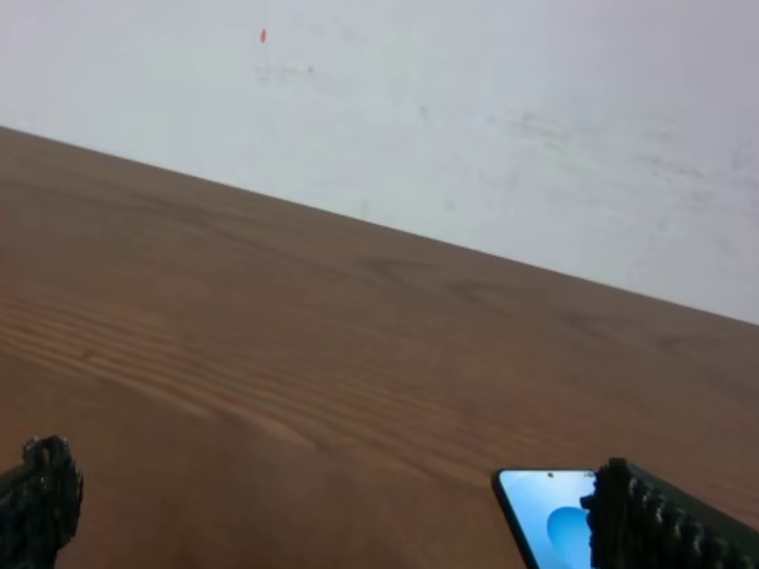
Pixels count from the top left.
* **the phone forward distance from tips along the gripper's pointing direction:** 6.4 inches.
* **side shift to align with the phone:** Right: 4.7 inches.
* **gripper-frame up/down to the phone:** Down: 6.6 inches.
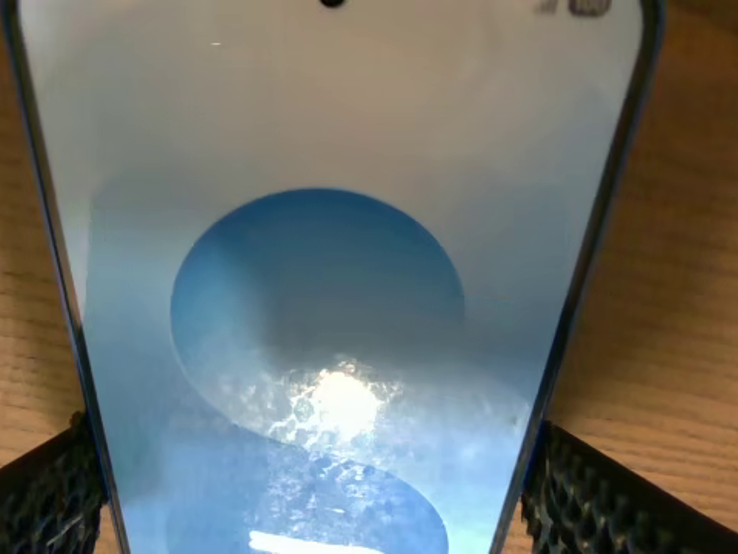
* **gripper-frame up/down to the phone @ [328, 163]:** Up: 2.2 inches.
